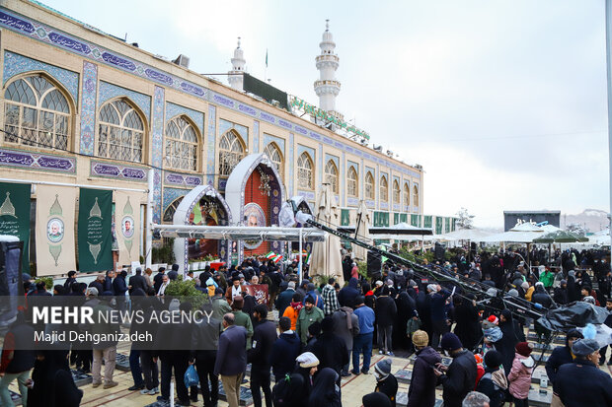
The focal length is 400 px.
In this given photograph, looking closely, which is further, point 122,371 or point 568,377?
point 122,371

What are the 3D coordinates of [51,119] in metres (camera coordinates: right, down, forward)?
(-7.22, -2.38, 11.32)

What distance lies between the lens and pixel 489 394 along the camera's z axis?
4.09m

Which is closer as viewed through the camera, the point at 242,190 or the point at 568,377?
the point at 568,377

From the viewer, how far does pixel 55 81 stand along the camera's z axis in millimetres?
11289

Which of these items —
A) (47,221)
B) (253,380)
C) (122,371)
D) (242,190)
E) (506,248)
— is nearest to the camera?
(253,380)

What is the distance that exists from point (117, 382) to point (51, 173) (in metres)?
7.58

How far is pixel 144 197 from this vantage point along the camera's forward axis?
13.5 meters

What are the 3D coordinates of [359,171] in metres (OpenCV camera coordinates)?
(3.86, -2.26, 28.56)

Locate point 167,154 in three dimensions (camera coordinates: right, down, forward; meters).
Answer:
(-5.15, -1.83, 14.80)

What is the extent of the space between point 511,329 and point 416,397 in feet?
8.10

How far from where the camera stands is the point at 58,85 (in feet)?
37.4

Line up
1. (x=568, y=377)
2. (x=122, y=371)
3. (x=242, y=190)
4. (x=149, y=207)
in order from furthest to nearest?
(x=242, y=190) → (x=149, y=207) → (x=122, y=371) → (x=568, y=377)

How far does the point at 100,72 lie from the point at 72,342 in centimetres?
936

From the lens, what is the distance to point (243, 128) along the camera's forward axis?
18.2 m

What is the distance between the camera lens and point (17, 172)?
1029 centimetres

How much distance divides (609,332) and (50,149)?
1289 centimetres

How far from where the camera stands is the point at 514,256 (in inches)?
749

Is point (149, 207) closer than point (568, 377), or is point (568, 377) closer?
point (568, 377)

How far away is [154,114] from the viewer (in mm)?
14078

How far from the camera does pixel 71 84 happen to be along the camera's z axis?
38.2 ft

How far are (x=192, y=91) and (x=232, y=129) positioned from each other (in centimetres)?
250

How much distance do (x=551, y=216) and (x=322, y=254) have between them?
31.3 metres
